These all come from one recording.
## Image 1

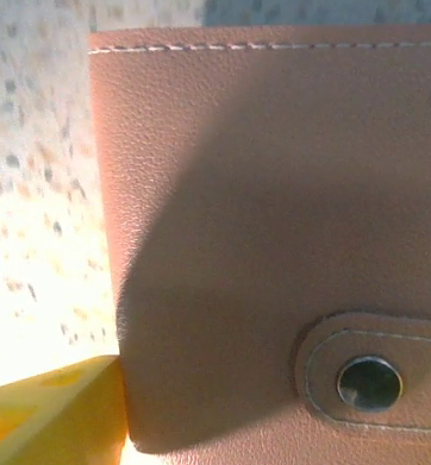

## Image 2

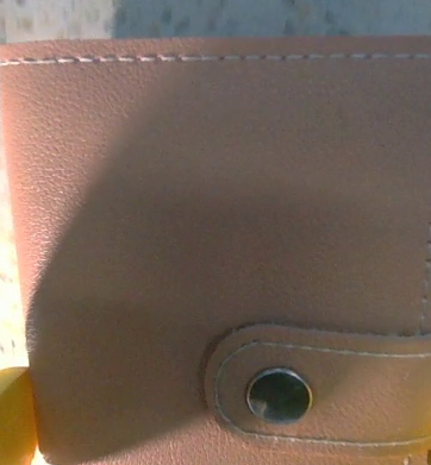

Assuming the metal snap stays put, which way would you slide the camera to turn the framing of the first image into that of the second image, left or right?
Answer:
right
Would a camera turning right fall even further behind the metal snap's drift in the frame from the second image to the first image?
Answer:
no
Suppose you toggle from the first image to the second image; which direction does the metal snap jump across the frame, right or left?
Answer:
left
